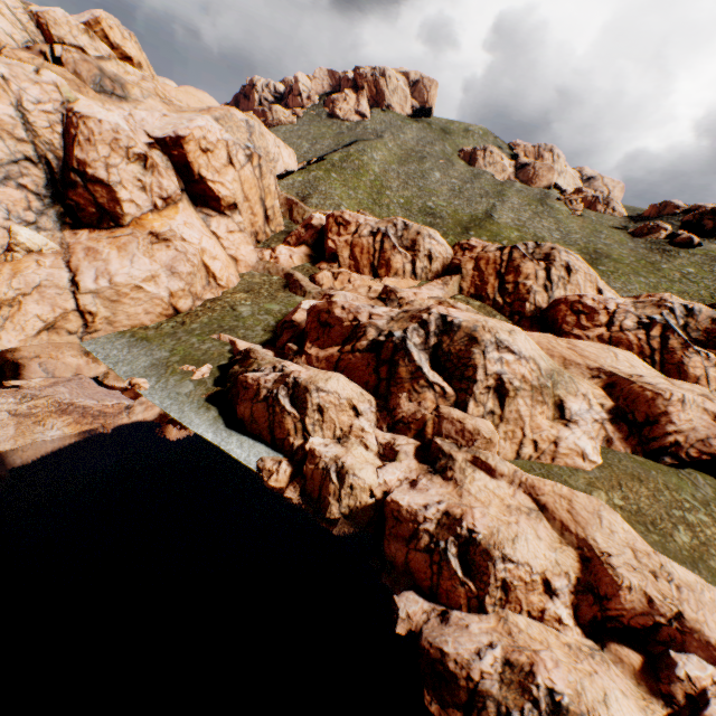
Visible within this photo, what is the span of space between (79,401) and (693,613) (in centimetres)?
2933

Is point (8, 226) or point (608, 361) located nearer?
point (608, 361)

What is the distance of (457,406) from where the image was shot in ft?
68.7

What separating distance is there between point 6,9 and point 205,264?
39003 mm

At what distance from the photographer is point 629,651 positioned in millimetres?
13453

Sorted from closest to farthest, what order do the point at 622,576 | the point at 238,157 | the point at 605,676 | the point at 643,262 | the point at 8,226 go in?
1. the point at 605,676
2. the point at 622,576
3. the point at 8,226
4. the point at 238,157
5. the point at 643,262

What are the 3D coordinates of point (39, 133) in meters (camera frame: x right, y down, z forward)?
(-29.03, -20.46, 32.66)

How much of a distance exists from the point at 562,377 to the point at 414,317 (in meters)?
10.7

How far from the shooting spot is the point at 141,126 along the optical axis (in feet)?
126

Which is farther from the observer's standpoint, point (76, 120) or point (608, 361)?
point (76, 120)

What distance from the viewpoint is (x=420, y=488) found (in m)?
17.8

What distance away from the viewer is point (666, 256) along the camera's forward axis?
200 feet

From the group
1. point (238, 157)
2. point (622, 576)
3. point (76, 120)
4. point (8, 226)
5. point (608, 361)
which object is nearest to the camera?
point (622, 576)

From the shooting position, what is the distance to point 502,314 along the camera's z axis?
39406mm

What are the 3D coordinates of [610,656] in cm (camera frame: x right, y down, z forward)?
(951, 1124, 1349)

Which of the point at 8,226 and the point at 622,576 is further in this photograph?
the point at 8,226

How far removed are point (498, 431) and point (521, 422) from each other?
5.38 ft

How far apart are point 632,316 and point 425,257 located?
22.9 meters

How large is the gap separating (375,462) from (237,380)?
10.4 metres

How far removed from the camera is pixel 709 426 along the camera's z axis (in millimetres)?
21922

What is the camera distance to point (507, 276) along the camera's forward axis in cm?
4147

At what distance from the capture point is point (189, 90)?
5700cm

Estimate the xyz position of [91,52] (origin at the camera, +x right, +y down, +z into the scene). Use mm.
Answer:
(-34378, -39422, 46125)
